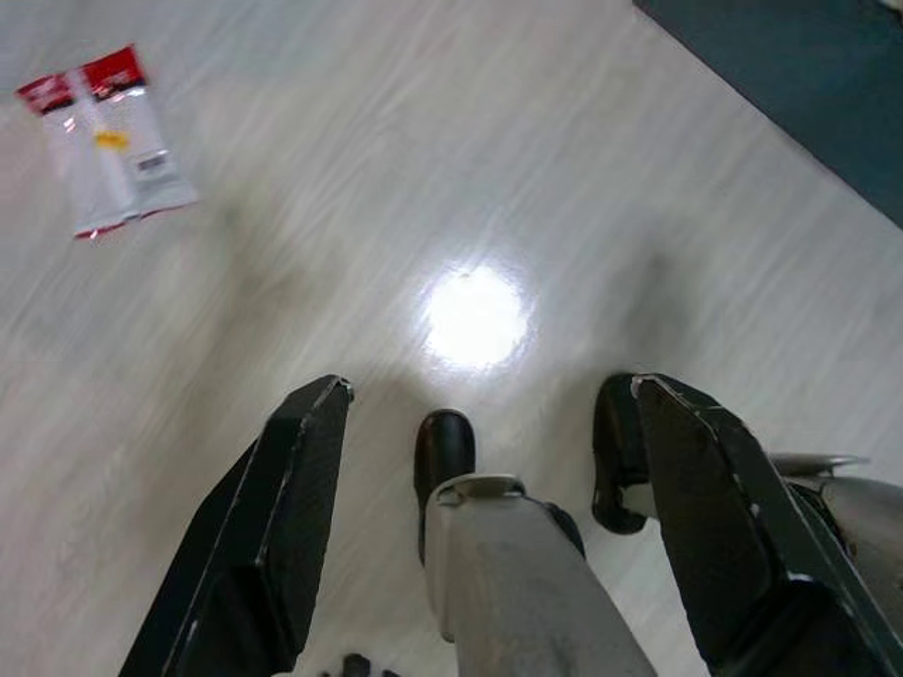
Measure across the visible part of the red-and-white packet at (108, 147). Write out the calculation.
Real size ≈ 16.0 cm
Opposite edges: (76, 67), (137, 218)
Apparent size = √((137 - 76)² + (218 - 67)²) = 163 px
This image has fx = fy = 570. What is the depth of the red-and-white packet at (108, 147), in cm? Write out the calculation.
Distance from the camera = focal length · real size / apparent size = 570 · 16.0 / 163 = 56.0 cm
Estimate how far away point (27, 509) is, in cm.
61.7
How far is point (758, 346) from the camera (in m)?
0.688
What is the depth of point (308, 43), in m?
0.619
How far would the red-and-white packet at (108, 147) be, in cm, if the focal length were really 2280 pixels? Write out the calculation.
Distance from the camera = focal length · real size / apparent size = 2280 · 16.0 / 163 = 223.8 cm
